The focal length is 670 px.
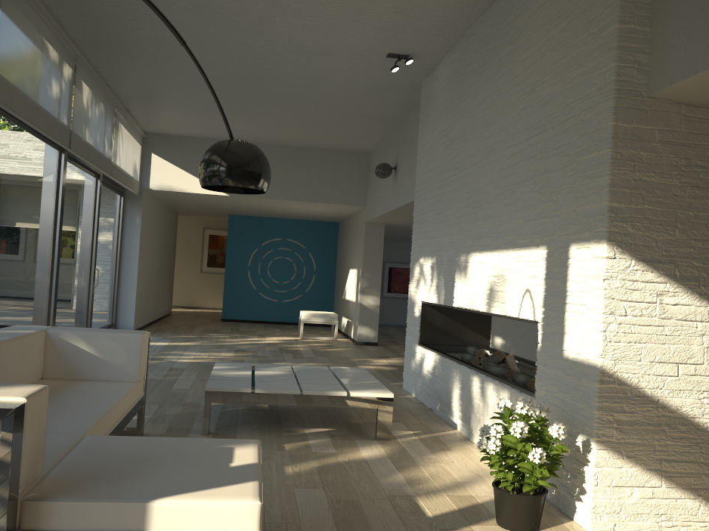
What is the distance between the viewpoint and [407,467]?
12.4ft

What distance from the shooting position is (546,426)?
2987 millimetres

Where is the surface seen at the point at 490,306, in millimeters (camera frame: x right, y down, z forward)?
(887, 265, 4356)

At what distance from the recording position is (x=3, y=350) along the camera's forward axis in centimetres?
315

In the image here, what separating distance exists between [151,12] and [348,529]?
429 cm

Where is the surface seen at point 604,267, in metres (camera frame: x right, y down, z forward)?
(1.11, 0.01, 2.98)

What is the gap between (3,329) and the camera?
11.9 ft

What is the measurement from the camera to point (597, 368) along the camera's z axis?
297 cm

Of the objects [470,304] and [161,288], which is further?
[161,288]

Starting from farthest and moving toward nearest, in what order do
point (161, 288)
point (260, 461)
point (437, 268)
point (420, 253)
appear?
point (161, 288), point (420, 253), point (437, 268), point (260, 461)

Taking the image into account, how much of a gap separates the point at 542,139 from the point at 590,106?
0.53 metres

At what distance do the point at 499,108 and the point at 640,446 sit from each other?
238 centimetres

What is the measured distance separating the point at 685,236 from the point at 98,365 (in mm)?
3145

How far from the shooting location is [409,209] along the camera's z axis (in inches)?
330

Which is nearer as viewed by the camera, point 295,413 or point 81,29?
point 295,413

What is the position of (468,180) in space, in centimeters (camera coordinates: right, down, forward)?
(85, -64, 500)

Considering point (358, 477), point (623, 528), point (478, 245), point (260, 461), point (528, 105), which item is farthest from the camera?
point (478, 245)

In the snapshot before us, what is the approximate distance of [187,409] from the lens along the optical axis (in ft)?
16.3

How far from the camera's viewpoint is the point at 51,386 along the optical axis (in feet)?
11.8

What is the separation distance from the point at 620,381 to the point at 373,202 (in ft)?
23.6

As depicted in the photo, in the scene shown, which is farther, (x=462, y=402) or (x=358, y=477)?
(x=462, y=402)

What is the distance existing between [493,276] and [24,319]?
387cm

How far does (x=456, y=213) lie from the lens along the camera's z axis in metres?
5.22
